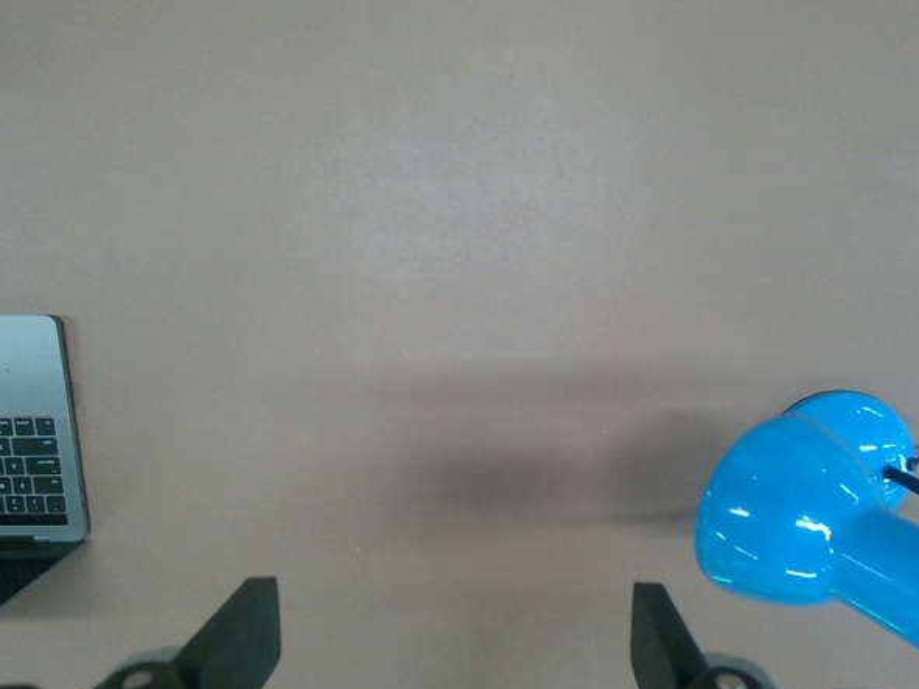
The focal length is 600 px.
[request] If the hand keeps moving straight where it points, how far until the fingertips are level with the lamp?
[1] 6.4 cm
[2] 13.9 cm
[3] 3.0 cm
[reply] [2]
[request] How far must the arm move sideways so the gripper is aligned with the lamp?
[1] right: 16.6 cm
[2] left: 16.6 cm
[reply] [1]
